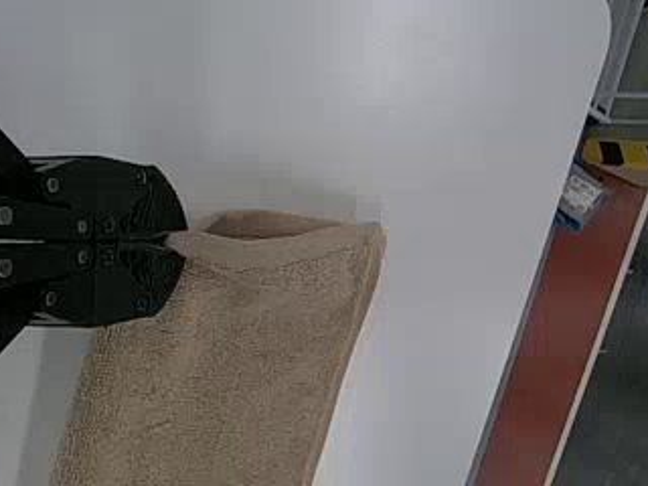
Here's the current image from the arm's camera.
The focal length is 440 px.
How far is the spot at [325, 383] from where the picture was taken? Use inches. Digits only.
12.1
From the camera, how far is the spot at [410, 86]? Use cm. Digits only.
28.6
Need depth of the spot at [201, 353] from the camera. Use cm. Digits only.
25.8
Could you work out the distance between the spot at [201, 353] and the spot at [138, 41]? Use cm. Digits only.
16.7
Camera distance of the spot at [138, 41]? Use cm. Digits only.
19.7
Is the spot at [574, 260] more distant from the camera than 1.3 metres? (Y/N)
Y
